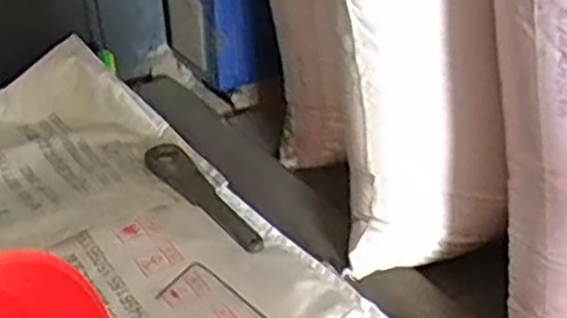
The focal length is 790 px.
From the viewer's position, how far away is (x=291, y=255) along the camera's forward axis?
1.17 meters

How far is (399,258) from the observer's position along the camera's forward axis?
1.15 metres

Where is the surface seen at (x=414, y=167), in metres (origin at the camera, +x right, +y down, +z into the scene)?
(0.181, 0.012, 1.103)

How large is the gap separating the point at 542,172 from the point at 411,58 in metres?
0.26

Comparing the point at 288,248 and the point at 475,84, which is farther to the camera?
the point at 288,248

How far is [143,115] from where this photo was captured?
1.51 metres

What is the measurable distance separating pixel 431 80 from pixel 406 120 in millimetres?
67

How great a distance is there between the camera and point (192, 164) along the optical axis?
1380 mm

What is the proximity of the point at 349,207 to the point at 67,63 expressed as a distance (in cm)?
69.4

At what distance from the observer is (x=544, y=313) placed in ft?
3.01

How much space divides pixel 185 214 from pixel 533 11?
633 mm

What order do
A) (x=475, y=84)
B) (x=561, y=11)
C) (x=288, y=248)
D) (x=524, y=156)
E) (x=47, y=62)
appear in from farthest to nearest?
(x=47, y=62), (x=288, y=248), (x=475, y=84), (x=524, y=156), (x=561, y=11)

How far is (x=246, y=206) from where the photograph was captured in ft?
4.17

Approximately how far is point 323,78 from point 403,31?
358 mm

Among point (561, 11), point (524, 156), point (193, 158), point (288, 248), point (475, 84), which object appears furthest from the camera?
point (193, 158)

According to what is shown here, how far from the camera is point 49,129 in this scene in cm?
152.5

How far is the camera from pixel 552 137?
0.86m

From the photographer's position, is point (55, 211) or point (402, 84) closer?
point (402, 84)

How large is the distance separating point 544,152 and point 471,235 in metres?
0.26

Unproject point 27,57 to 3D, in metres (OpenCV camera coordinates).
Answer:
(-0.517, -0.205, 1.576)

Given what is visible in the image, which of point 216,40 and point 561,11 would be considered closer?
point 561,11

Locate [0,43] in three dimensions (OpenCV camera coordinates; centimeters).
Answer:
(-56.3, -23.0, 155.1)

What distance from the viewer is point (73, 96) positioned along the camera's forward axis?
1563 millimetres
